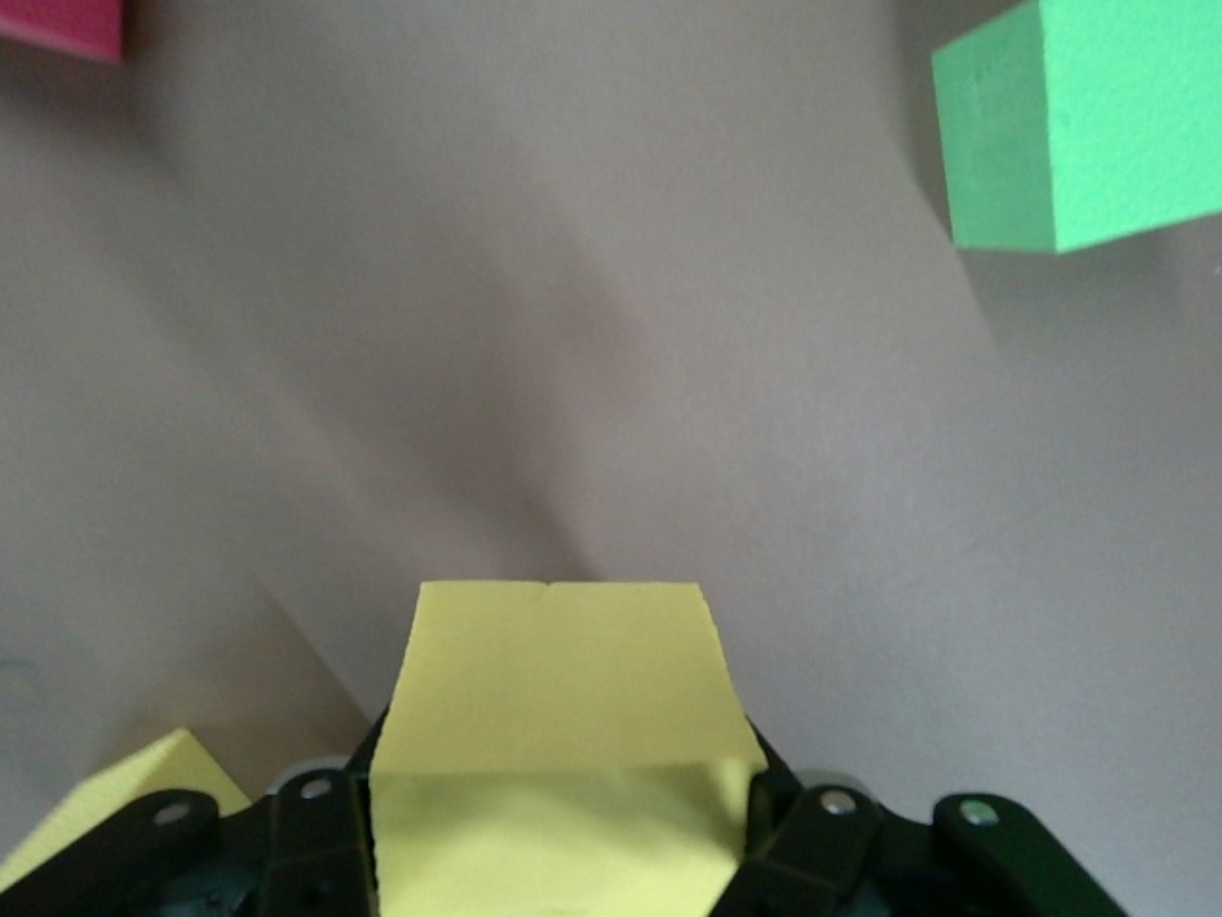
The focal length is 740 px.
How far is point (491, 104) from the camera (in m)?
0.23
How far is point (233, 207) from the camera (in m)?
0.24
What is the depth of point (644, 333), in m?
0.26
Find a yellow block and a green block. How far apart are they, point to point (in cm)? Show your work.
Yellow block: at (566, 759), depth ≈ 11.2 cm
Green block: at (1079, 106), depth ≈ 17.7 cm
Difference in the image plane ≈ 17.8 cm
Depth difference = 17.7 - 11.2 = 6.5 cm
Straight-line distance = sqrt(difference in the image plane^2 + depth difference^2) = sqrt(17.8^2 + 6.5^2) = 18.9 cm
